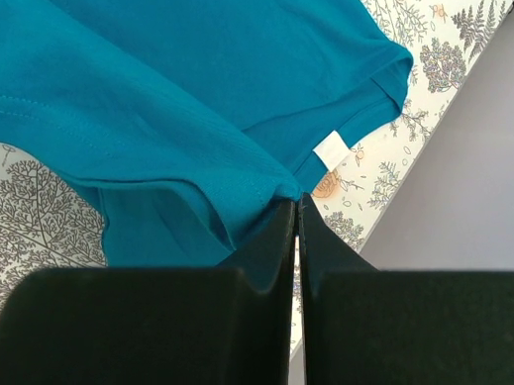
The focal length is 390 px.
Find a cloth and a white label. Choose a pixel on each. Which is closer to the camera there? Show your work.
Cloth: at (175, 53), depth ≈ 24.6 cm
White label: at (332, 151), depth ≈ 31.4 cm
Depths: 24.6 < 31.4
Closer: cloth
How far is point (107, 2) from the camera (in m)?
0.222
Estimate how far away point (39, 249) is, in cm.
22.4
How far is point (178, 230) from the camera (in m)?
0.199
